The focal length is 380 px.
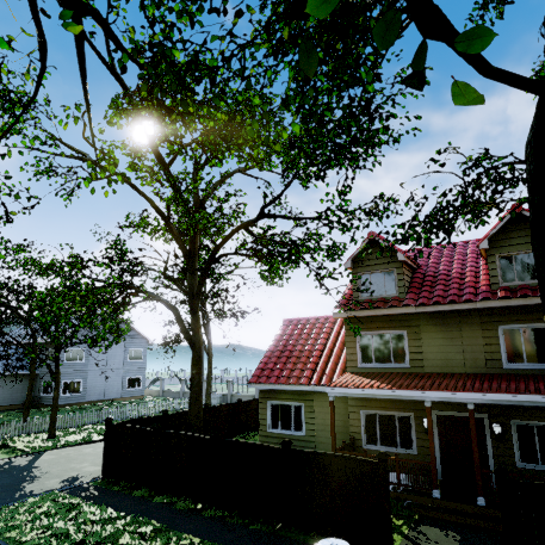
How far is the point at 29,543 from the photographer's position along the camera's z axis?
10.1m

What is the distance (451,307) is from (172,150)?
1040 centimetres

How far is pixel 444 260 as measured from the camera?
1620cm

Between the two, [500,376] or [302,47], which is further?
[500,376]

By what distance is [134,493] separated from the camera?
43.6 ft

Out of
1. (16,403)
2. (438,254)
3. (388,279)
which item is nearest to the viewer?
(388,279)

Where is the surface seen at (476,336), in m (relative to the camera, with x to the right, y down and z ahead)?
(7.04, 2.23, 13.12)

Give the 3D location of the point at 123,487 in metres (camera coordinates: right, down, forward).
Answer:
(-5.53, 7.99, 14.10)

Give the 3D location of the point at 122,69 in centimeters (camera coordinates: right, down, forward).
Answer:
(-236, -319, 605)

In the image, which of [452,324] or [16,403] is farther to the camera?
[16,403]

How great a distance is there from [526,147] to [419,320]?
9.59m

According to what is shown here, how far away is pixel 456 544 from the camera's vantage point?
366 inches

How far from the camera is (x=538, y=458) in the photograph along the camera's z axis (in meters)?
11.7

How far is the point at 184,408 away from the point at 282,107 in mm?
34396

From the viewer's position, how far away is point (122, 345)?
41.3 metres

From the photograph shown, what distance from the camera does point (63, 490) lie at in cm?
1402

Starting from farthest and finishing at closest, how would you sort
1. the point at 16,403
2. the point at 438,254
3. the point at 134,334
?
the point at 134,334 > the point at 16,403 > the point at 438,254

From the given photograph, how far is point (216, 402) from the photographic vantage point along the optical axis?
1483 inches

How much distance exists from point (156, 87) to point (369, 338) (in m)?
12.6

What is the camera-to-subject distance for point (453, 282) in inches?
562

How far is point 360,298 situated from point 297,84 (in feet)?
36.8

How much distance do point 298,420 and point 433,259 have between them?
936 cm

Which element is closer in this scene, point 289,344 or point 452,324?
point 452,324
